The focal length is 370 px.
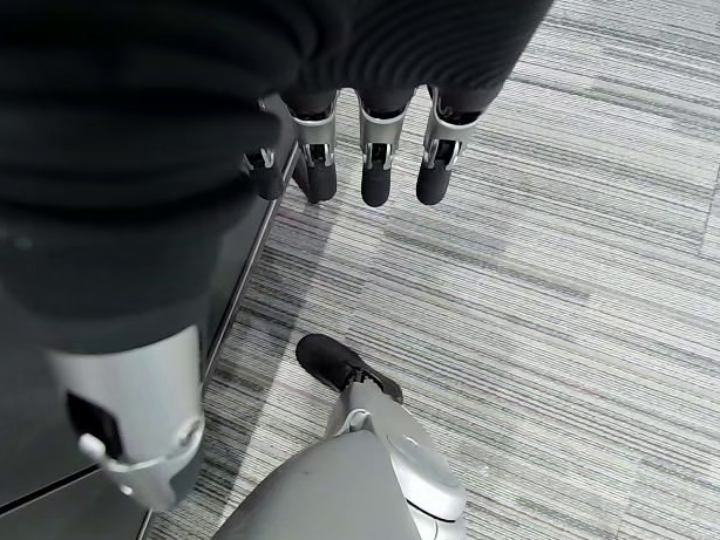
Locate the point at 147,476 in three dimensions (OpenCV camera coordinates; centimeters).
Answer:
(-4.7, 4.5, 7.8)

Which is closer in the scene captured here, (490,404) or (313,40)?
(313,40)

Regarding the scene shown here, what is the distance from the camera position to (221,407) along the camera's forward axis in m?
0.577

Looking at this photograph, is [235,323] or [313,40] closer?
[313,40]

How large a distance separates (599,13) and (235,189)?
2.697ft

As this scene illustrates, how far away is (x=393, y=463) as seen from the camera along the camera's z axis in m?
0.235

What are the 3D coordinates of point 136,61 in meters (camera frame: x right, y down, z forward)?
(-0.026, -0.024, 0.043)

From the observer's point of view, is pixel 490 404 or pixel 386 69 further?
pixel 490 404

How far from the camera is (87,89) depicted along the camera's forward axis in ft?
0.135

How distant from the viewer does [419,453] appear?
10.59 inches

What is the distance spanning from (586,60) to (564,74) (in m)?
0.043

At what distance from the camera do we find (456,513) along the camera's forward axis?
0.246 meters

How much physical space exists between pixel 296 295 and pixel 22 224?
0.558 metres

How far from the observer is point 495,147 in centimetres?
60.9

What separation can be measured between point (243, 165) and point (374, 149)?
0.118 metres

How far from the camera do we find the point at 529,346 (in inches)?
21.37

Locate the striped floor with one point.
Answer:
(576, 279)

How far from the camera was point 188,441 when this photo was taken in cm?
8.3
